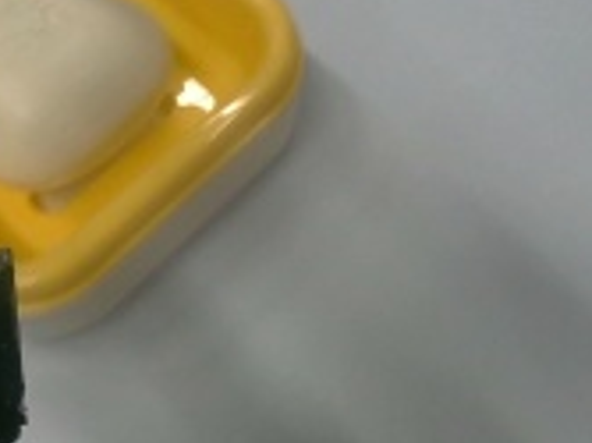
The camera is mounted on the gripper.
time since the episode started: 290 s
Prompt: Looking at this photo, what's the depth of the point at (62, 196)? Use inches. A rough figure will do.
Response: 7 inches

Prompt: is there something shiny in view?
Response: yes, the yellow glazed surface is shiny.

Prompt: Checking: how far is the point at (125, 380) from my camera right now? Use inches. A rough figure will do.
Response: 7 inches

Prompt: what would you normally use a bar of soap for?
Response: it's used for washing your hands or body.

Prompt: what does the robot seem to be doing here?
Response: maybe reaching for the soap

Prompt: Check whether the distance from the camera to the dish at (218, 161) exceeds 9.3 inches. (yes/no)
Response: no

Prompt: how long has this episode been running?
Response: 290 seconds

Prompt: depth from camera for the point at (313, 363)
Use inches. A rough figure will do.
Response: 7 inches

